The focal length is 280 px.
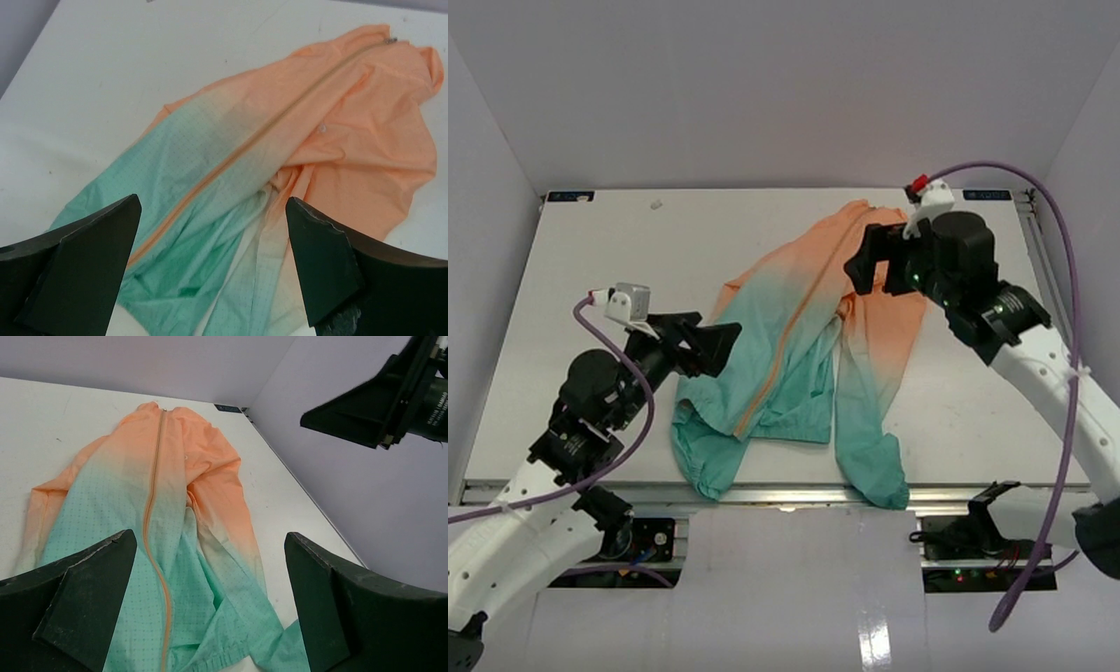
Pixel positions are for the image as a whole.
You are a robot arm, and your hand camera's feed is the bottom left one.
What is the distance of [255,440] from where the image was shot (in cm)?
84.3

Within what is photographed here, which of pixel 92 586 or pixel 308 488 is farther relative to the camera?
pixel 308 488

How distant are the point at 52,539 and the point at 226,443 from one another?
40.8 centimetres

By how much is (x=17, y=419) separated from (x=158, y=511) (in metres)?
0.30

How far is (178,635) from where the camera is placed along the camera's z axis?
0.38m

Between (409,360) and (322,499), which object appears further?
(322,499)

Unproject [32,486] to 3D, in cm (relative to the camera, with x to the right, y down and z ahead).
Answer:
(-28.5, -3.2, 41.7)

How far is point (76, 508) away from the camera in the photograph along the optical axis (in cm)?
37.9

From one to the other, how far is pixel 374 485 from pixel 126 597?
0.68 meters

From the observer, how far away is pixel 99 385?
24.99 inches

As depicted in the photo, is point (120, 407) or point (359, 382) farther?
point (359, 382)

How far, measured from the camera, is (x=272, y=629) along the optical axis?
0.45m

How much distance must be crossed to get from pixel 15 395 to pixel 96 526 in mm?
333

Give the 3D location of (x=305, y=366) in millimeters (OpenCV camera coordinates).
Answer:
(259, -418, 813)

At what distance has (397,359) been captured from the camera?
23.0 cm

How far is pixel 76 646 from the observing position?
0.302 ft

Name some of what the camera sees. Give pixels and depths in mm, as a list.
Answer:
- thin peach-to-teal fabric jacket (203, 483): 575 mm
- white table (63, 413): 535 mm

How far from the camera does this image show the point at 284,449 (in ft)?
2.97
